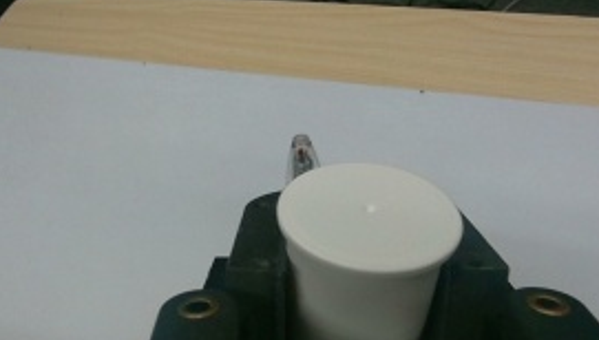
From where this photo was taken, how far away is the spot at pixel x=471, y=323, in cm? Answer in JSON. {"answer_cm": 7.7}
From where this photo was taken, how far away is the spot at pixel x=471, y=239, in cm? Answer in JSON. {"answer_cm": 8.7}
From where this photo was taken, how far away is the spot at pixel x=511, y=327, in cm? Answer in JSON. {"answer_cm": 6.7}
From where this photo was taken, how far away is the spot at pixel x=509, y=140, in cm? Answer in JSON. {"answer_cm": 25.8}
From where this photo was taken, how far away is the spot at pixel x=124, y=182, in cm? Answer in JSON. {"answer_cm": 29.4}
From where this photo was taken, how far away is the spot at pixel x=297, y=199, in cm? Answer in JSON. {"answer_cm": 8.8}
